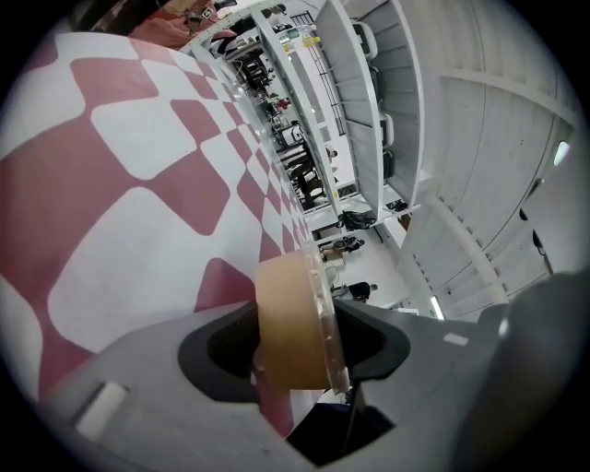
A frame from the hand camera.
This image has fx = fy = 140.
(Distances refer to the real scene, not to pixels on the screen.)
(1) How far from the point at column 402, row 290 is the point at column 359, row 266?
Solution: ~1.79 m
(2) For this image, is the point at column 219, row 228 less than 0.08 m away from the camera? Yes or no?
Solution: No
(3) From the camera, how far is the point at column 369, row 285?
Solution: ~4.38 m
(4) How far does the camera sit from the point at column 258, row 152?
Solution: ~0.33 m
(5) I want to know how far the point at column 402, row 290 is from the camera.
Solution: ~3.93 m
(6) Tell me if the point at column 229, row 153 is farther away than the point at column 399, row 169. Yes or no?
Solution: No
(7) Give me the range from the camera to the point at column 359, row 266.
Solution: ~4.82 m
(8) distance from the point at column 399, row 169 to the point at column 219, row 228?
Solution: ~1.92 m
